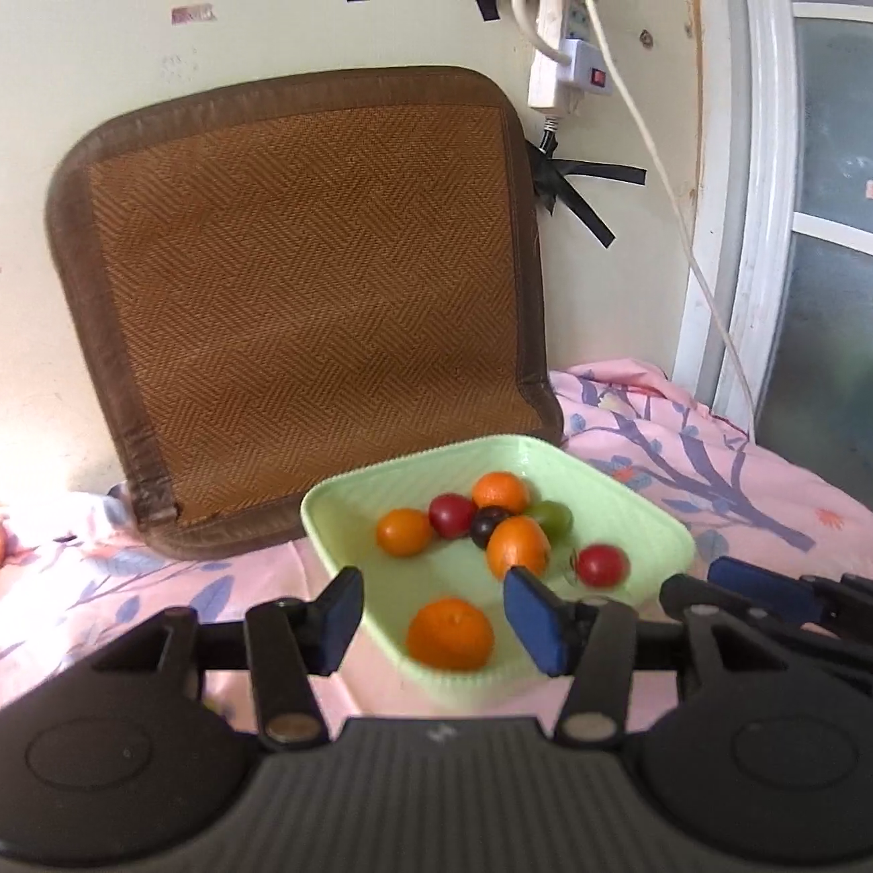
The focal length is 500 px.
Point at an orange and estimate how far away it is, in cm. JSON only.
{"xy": [450, 635], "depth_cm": 21.5}
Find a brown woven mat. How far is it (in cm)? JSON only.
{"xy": [309, 303], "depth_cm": 35.4}
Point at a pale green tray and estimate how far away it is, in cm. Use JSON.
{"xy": [665, 531], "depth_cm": 25.5}
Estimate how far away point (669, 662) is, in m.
0.088
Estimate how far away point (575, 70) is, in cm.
29.5
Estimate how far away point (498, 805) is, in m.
0.046
